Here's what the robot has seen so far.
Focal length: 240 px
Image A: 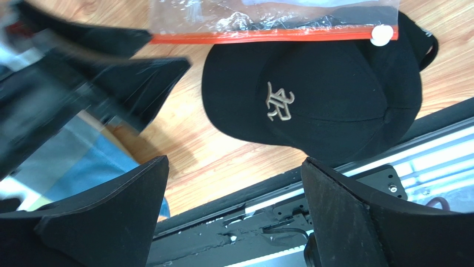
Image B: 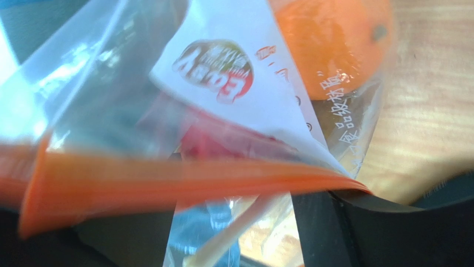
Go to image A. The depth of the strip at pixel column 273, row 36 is 24.5 centimetres.
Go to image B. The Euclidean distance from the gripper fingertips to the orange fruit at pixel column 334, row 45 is 12.5 centimetres.
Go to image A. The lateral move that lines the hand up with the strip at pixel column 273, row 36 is 4.0 centimetres to the right.
